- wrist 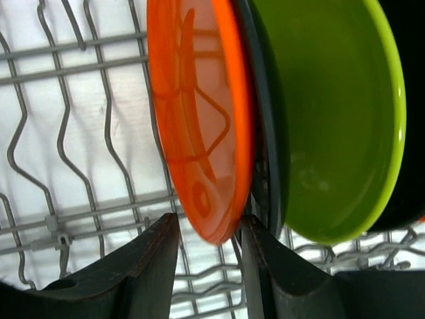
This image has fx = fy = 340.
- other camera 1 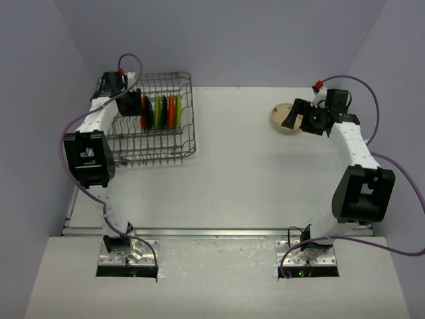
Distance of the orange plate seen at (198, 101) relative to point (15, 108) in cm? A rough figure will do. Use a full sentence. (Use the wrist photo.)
Point (15, 108) and the orange plate seen at (198, 101) are 15cm apart.
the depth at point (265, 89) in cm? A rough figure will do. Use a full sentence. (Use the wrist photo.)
Point (265, 89) has a depth from the camera of 12cm.
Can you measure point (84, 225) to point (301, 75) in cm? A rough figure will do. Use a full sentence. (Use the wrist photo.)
Between point (84, 225) and point (301, 75), the distance is 18cm.
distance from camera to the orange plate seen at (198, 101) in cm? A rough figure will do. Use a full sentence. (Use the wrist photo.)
The orange plate seen at (198, 101) sits 16cm from the camera.
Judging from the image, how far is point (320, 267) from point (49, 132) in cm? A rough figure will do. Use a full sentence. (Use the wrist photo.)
The straight-line distance between point (320, 267) and point (49, 132) is 23cm.
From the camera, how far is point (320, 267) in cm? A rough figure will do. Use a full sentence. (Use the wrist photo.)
From the lens, point (320, 267) is about 28cm away.
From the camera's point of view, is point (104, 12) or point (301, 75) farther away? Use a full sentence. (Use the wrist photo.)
Given point (301, 75) and point (104, 12), the farther one from the lens is point (104, 12).
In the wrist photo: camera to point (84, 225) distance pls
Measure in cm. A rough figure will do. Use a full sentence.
The range from the camera to point (84, 225) is 25cm.
